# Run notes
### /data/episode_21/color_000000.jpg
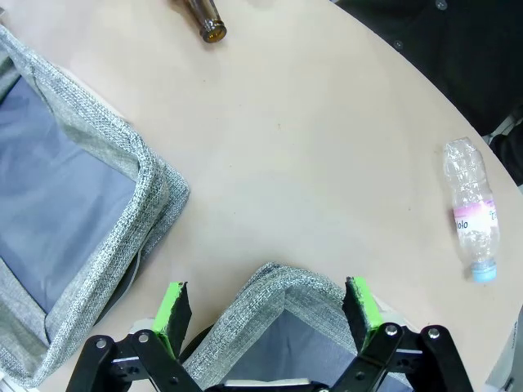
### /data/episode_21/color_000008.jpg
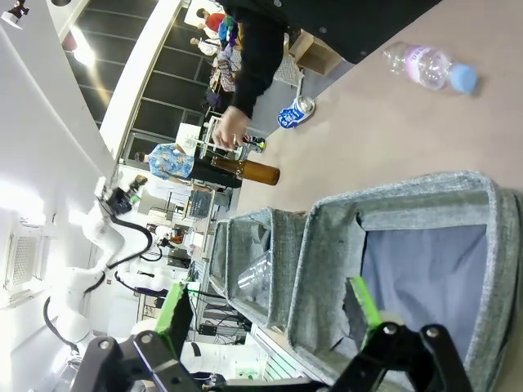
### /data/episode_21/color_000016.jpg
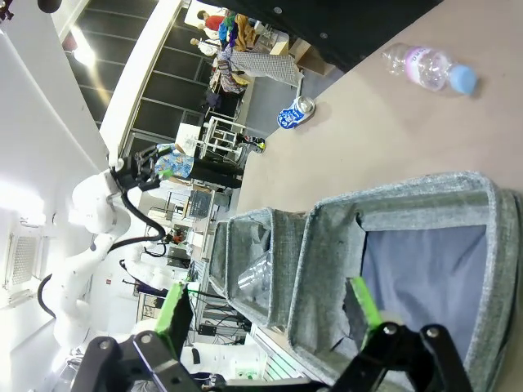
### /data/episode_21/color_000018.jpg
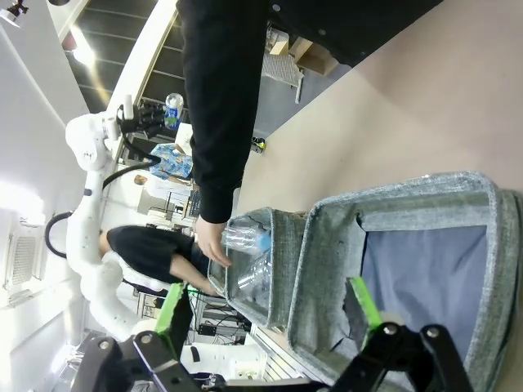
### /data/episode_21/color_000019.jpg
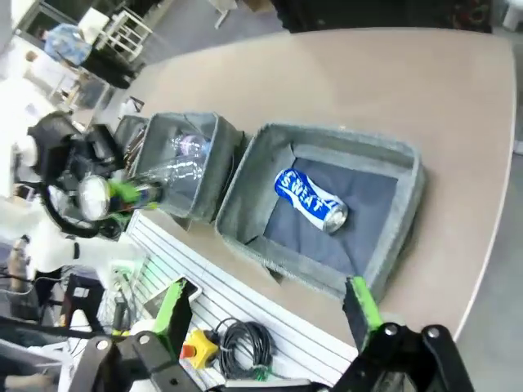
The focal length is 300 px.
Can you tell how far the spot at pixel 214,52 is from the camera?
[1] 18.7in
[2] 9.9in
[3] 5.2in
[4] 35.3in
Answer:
4
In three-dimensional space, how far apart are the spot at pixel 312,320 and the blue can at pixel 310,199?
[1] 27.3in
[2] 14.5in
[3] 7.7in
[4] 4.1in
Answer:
3
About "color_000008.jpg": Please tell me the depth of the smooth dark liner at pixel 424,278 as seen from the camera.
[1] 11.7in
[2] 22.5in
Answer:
1
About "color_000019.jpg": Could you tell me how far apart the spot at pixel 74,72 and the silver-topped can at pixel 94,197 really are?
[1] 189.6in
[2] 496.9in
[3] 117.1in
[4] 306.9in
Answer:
1
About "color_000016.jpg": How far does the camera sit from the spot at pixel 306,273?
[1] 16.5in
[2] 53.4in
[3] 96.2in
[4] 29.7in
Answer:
1
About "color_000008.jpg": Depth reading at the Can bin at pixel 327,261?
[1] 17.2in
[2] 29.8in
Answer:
1
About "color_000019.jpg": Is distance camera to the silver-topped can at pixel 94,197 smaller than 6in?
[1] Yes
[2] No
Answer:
2
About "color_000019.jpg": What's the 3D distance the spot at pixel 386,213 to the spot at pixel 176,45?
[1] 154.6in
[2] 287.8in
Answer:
1
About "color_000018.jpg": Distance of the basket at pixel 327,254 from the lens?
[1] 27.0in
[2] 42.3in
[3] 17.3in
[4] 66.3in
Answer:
3
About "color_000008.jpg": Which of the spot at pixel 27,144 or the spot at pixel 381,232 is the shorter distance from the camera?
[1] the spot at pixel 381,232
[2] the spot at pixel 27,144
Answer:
1
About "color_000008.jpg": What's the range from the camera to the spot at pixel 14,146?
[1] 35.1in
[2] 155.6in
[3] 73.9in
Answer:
3
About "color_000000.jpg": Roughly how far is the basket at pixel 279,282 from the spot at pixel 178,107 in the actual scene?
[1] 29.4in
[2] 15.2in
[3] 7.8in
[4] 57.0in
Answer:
3
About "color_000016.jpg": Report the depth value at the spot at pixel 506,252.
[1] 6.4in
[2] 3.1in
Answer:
1
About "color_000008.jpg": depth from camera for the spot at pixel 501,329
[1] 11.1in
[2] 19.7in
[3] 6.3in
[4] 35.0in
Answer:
3
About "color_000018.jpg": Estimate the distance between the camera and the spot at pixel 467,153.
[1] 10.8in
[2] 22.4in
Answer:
1
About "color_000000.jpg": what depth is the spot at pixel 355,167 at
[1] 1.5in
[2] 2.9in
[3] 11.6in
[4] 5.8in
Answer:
3
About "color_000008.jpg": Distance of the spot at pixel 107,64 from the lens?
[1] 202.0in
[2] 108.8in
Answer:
1
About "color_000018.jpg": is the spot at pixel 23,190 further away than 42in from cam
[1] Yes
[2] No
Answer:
1
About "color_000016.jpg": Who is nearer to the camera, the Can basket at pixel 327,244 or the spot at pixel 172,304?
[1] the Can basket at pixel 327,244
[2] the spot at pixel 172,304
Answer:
2
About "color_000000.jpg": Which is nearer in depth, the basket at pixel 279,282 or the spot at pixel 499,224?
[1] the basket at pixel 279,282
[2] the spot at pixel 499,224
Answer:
1
